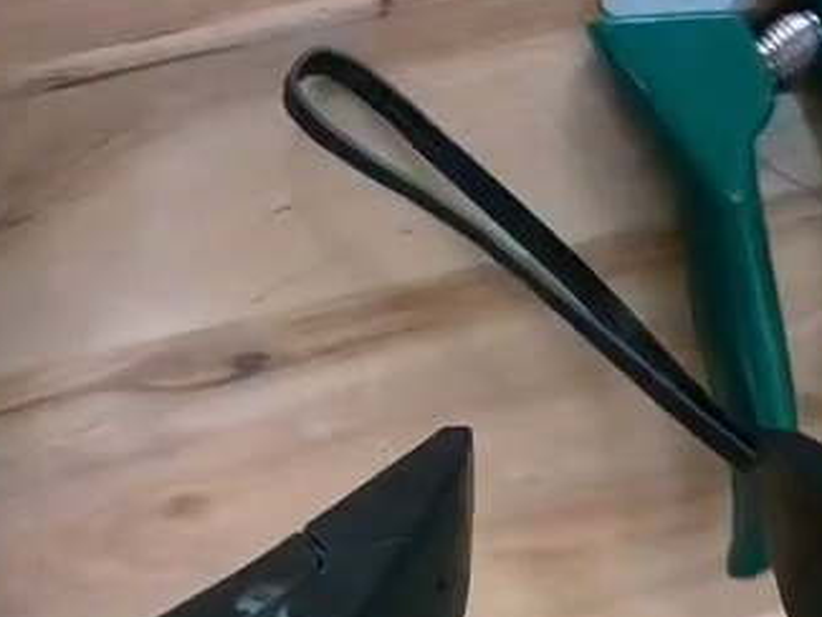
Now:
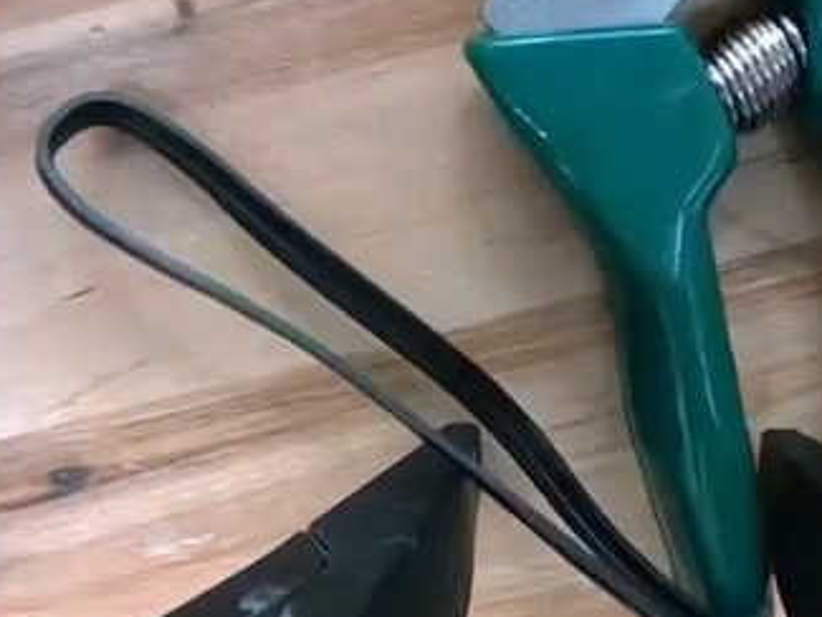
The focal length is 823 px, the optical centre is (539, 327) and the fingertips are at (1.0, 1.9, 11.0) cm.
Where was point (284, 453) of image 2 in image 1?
[420, 348]
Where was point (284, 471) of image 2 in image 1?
[417, 364]
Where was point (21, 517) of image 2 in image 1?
[207, 396]
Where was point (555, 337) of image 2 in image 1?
[642, 254]
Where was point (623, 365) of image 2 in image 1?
[693, 281]
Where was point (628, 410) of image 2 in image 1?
[696, 320]
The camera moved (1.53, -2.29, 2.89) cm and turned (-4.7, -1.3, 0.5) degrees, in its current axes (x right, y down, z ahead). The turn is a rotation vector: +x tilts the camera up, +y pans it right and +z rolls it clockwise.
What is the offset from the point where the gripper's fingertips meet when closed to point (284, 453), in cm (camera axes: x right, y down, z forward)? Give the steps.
In image 1: (420, 348)
Lens distortion: small
Without the rotation = (420, 348) rotated by (4.7, 1.3, -0.5) degrees = (439, 281)
Disparity in y = 281 − 453 = -172 px
Pixels from centre = 281 − 327 = -46 px
Depth = (focal length × move down − pixels from centre × move ahead) / disparity = (823 × (-2.29) − (-46) × 2.89) / (-172) = (-1884.67 − (-132.94)) / (-172) = -1751.73 / (-172) = 10.2 cm
Right of the camera = (x − centre x) × depth / focal length = (284 − 539) × 10.2 / 823 = -3.2 cm
Down from the camera = (y − centre y) × depth / focal length = (453 − 327) × 10.2 / 823 = 1.6 cm
Offset = (right, down, depth) − fingertips = (-3.2, 1.6, 10.2) − (1.0, 1.9, 11.0) = (-4.2, -0.3, -0.8) cm
Between the fingers? maybe
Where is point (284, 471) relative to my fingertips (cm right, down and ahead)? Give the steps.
In image 1: (417, 364)
Lens distortion: small
Without the rotation = (417, 364) rotated by (4.7, 1.3, -0.5) degrees = (436, 297)
Disparity in y = 297 − 471 = -174 px
Pixels from centre = 297 − 327 = -30 px
Depth = (focal length × move down − pixels from centre × move ahead) / disparity = (823 × (-2.29) − (-30) × 2.89) / (-174) = (-1884.67 − (-86.7)) / (-174) = -1797.97 / (-174) = 10.3 cm
Right of the camera = (x − centre x) × depth / focal length = (284 − 539) × 10.3 / 823 = -3.2 cm
Down from the camera = (y − centre y) × depth / focal length = (471 − 327) × 10.3 / 823 = 1.8 cm
Offset = (right, down, depth) − fingertips = (-3.2, 1.8, 10.3) − (1.0, 1.9, 11.0) = (-4.2, -0.1, -0.7) cm
Between the fingers? maybe
